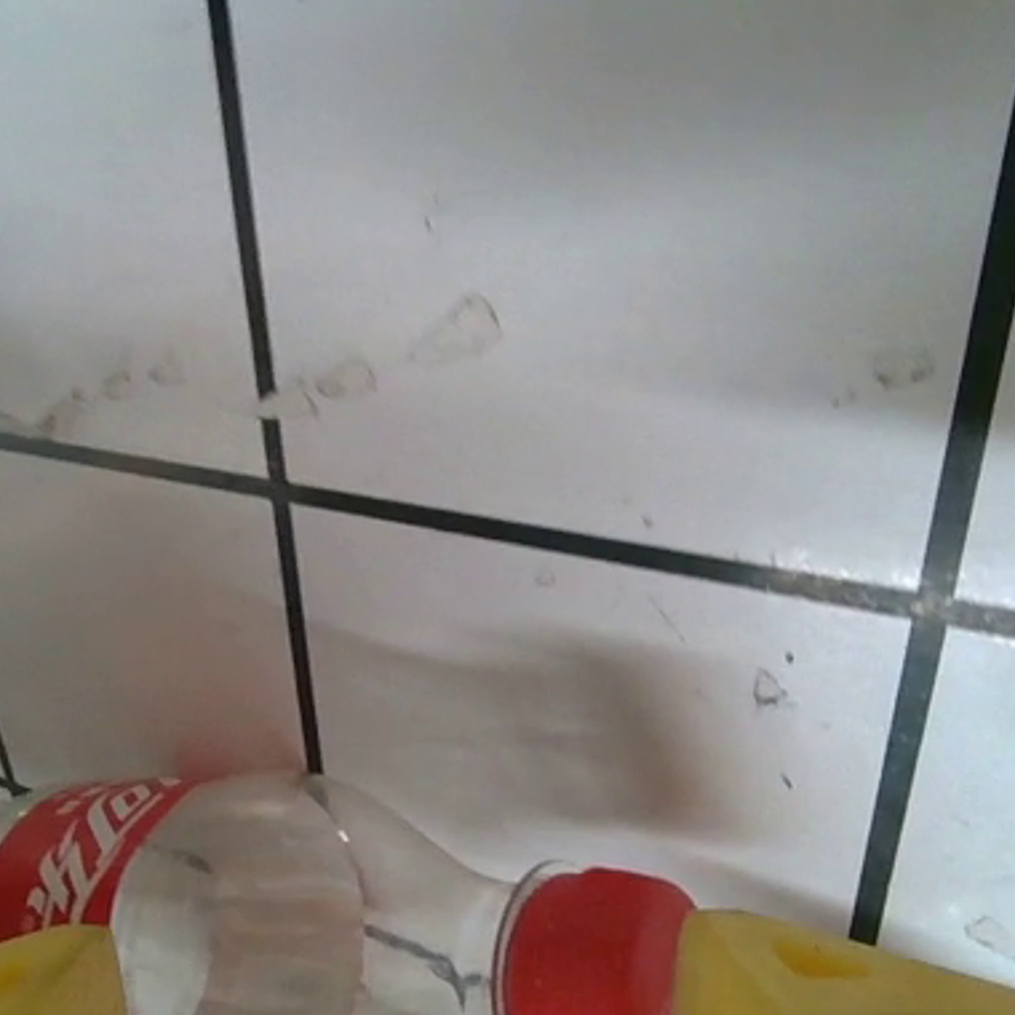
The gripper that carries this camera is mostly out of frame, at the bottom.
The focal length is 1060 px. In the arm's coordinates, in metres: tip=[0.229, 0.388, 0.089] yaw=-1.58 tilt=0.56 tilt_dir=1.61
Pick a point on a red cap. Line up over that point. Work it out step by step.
Red cap: at (594, 941)
Where the gripper would land: (674, 606)
Gap right in the image ≈ 0.005 m (as if seen from straight overhead; perspective puts the point's pixel left of the landing spot)
Gap up in the image ≈ -0.029 m
Image right, in the arm's axes = (cos(yaw), sin(yaw)) = (cos(-1.58), sin(-1.58)) = (-0.009, -1.000)
Image up, in the arm's axes = (-sin(yaw), cos(yaw)) = (1.000, -0.009)
Move = gap right * image right + gap up * image up = 0.005 * (-0.009, -1.000) + (-0.029) * (1.000, -0.009) = (-0.029, -0.005) m
Target = tip + move = (0.229, 0.388) + (-0.029, -0.005) = (0.200, 0.383) m
Length of the move = sqrt((-0.029)^2 + (-0.005)^2) = 0.029 m
Lined up to begin with (within 0.02 m)? 0.029 >= 0.02, so no
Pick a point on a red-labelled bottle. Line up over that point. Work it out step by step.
Red-labelled bottle: at (540, 986)
Where the gripper would land: (674, 606)
Gap right in the image ≈ 0.001 m
Gap up in the image ≈ -0.035 m
Image right, in the arm's axes = (cos(yaw), sin(yaw)) = (cos(-1.58), sin(-1.58)) = (-0.009, -1.000)
Image up, in the arm's axes = (-sin(yaw), cos(yaw)) = (1.000, -0.009)
Move = gap right * image right + gap up * image up = 0.001 * (-0.009, -1.000) + (-0.035) * (1.000, -0.009) = (-0.035, -0.001) m
Target = tip + move = (0.229, 0.388) + (-0.035, -0.001) = (0.194, 0.387) m
Length of the move = sqrt((-0.035)^2 + (-0.001)^2) = 0.035 m
Lined up to begin with (within 0.02 m)? 0.035 >= 0.02, so no
